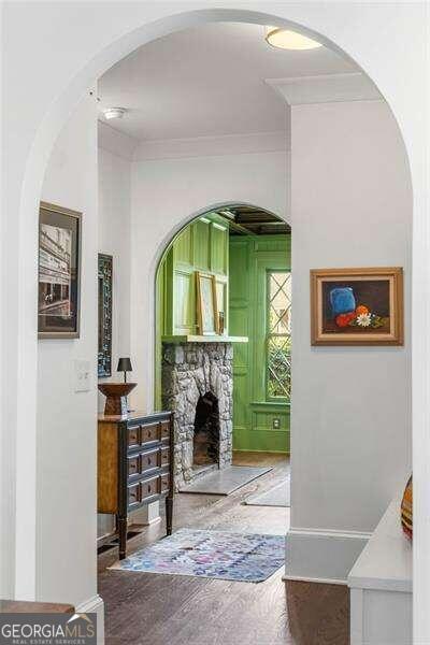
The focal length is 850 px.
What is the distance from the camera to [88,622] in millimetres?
1870

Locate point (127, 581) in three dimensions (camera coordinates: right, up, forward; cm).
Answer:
(-49, -144, 474)

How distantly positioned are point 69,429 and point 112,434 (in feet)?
4.92

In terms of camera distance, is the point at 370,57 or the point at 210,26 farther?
the point at 210,26

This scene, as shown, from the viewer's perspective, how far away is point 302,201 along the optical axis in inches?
190

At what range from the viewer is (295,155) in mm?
4855

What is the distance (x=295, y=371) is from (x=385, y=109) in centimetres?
154

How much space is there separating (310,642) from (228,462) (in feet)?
17.6

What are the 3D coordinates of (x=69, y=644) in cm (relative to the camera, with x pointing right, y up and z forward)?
(-31, -70, 184)

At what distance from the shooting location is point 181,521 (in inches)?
248

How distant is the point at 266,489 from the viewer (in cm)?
774

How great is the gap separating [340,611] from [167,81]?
9.82ft

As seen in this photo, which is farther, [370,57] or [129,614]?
[129,614]

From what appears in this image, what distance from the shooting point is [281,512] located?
672 cm

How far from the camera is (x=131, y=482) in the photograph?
206 inches

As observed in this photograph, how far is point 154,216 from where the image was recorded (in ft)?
20.7

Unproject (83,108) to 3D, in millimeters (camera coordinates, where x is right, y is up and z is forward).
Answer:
(-594, 967, 3842)

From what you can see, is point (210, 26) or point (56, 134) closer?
point (56, 134)

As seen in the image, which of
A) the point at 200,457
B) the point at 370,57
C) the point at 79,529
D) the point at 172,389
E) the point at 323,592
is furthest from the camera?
the point at 200,457

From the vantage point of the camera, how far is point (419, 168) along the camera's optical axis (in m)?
2.21

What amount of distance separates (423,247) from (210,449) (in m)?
6.97

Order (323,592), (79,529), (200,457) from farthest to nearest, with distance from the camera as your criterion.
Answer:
(200,457)
(323,592)
(79,529)

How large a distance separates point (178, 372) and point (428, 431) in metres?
5.25
